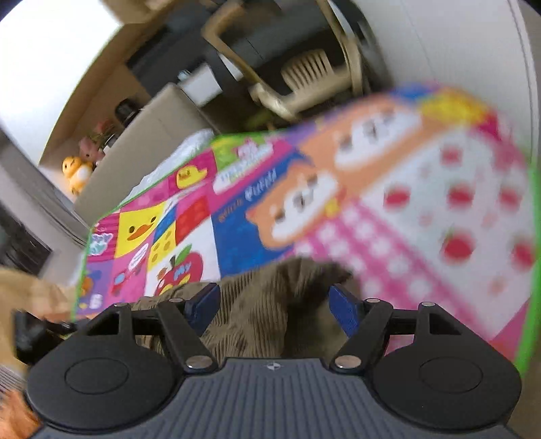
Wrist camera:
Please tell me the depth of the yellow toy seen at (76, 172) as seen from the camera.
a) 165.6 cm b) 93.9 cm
a
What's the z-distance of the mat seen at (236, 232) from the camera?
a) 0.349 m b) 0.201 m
a
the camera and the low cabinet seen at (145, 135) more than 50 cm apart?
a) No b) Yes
b
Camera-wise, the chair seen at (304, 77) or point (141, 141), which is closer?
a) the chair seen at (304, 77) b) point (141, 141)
a
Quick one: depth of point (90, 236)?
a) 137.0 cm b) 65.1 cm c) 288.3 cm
b
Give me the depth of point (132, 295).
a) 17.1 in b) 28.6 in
a
